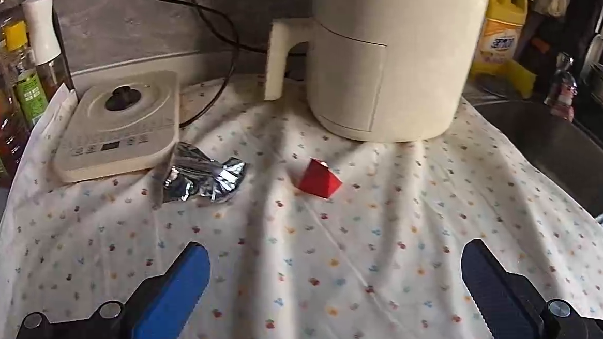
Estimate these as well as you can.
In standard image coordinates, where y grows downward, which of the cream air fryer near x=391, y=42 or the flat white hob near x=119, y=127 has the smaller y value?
The cream air fryer.

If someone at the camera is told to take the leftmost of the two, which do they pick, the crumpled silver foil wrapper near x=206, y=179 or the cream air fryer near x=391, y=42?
The crumpled silver foil wrapper.

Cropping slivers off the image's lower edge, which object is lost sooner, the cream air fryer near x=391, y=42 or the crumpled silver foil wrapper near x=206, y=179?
The crumpled silver foil wrapper.

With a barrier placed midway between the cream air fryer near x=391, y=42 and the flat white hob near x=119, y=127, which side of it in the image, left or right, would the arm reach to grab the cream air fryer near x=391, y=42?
Right.

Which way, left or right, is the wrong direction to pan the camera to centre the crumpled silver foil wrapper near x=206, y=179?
Right.

